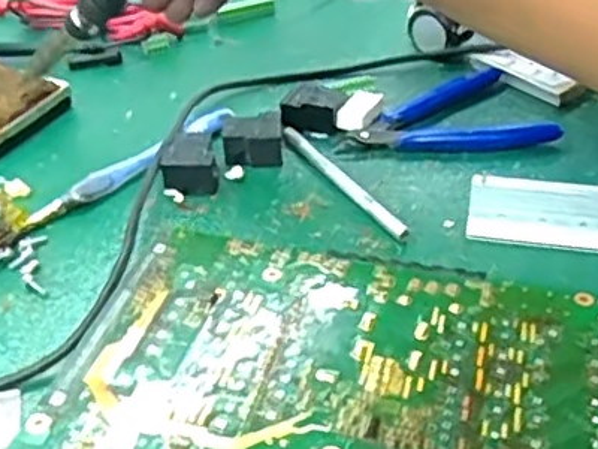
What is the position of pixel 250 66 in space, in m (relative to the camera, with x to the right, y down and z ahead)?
(-0.033, -0.106, 0.568)

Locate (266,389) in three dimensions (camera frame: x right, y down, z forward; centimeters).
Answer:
(-1.1, 5.7, 29.0)

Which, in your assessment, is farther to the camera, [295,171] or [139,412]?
[295,171]

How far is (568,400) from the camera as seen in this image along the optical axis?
285 mm

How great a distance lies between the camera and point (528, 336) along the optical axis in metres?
0.31

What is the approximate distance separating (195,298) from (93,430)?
0.07 m

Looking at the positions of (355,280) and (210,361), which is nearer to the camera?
(210,361)

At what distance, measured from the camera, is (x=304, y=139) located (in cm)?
47.1

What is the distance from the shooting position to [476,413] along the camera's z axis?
28.1 centimetres

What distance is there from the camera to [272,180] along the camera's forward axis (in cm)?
45.9

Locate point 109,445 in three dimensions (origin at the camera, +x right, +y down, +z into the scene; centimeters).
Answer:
(-6.0, 7.0, 26.9)

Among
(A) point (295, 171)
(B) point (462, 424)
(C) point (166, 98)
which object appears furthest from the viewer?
(C) point (166, 98)

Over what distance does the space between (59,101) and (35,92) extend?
0.048ft

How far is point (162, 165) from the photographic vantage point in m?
0.45

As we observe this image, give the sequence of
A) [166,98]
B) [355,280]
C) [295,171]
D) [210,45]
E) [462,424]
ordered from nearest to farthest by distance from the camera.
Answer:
[462,424] → [355,280] → [295,171] → [166,98] → [210,45]

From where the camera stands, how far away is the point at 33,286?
395mm

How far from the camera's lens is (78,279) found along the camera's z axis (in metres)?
0.40

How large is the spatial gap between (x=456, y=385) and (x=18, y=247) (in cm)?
23.2

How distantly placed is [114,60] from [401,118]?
20.5 centimetres

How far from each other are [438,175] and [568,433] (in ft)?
0.67

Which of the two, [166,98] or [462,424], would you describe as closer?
[462,424]

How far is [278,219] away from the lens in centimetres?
43.2

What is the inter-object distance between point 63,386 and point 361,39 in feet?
1.18
